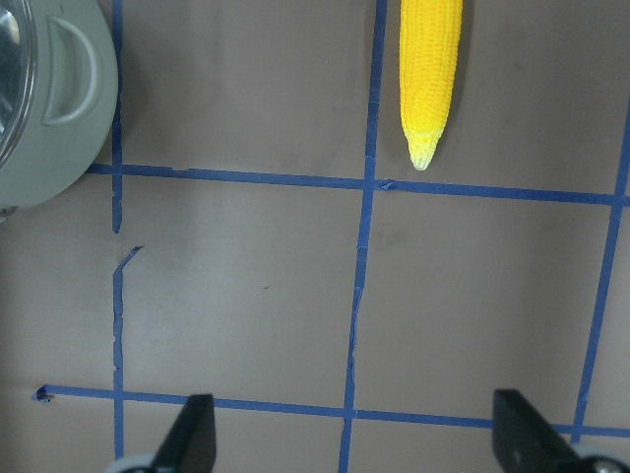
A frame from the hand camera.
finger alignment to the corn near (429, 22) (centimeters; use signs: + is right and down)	[7.6, -20.8]
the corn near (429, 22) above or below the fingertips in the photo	above
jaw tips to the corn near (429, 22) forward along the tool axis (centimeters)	22.8
